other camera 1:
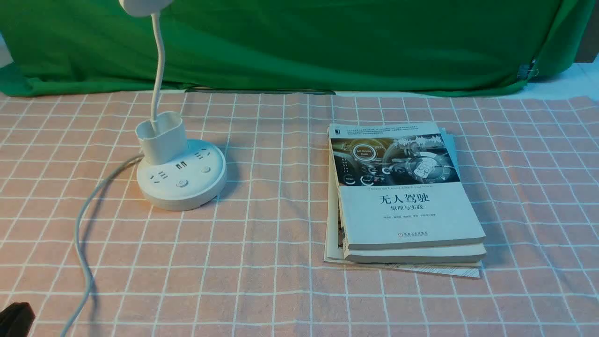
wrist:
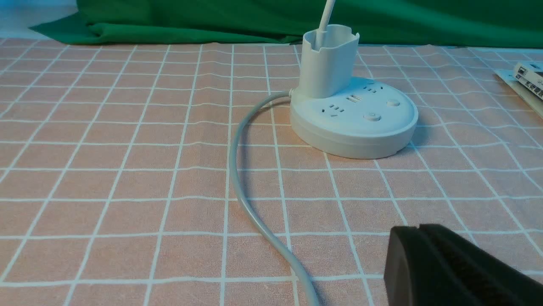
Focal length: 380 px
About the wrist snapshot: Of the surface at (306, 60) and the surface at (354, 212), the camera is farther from the surface at (306, 60).
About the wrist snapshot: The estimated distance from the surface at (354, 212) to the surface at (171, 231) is 14.7 cm.
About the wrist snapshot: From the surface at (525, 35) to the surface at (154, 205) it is 63.9 cm.
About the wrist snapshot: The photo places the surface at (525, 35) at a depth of 62.3 cm.
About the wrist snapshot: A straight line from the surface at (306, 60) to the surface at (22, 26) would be 50.4 cm long.
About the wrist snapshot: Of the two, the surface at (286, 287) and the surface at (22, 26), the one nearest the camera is the surface at (286, 287).
